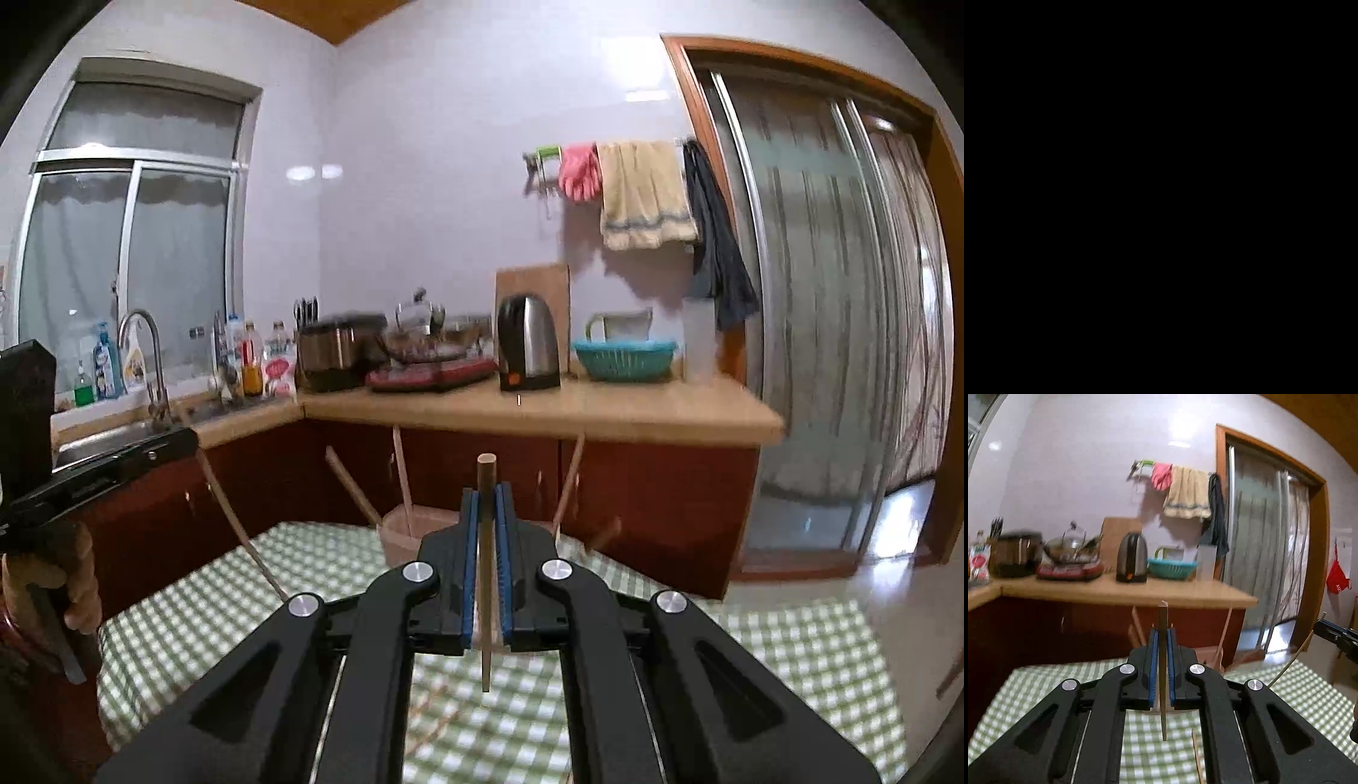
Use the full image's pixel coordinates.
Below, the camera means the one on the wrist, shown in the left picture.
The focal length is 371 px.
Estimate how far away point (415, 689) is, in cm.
29.3
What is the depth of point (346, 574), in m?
0.499
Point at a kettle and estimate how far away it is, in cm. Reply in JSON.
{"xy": [526, 340], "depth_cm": 81.3}
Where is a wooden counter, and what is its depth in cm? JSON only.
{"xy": [543, 408], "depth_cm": 68.9}
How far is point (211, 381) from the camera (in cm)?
107.9
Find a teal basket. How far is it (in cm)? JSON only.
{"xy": [623, 354], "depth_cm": 83.2}
